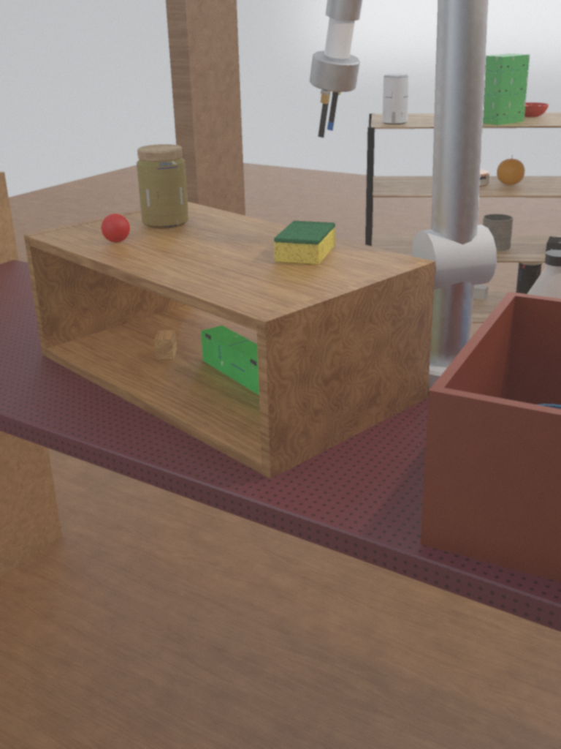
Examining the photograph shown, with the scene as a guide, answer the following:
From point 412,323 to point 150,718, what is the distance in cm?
94.7

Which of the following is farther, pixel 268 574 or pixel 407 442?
pixel 268 574

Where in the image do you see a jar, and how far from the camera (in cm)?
(162,186), 120.3 cm

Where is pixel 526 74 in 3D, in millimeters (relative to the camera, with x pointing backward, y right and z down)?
(-2148, 630, -766)

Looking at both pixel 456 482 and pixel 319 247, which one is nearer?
pixel 456 482

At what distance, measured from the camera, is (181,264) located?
107.0 centimetres

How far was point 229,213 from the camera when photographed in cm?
131.3

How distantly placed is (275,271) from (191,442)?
23.5 cm

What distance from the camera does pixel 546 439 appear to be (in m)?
0.729

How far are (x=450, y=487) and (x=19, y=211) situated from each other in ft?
16.295

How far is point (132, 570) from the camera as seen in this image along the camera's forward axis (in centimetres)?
194.9

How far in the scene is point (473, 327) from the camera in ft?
10.812

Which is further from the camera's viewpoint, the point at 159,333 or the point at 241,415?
the point at 159,333

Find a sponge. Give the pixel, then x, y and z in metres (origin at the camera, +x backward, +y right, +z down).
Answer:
(304,242), at (-1.045, 0.030, -0.164)

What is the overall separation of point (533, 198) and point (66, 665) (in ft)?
14.586

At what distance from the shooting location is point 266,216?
16.440 feet

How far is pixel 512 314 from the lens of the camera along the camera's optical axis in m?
0.998

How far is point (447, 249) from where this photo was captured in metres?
1.062

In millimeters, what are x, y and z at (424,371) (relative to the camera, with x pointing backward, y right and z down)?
(-1111, 191, -3)
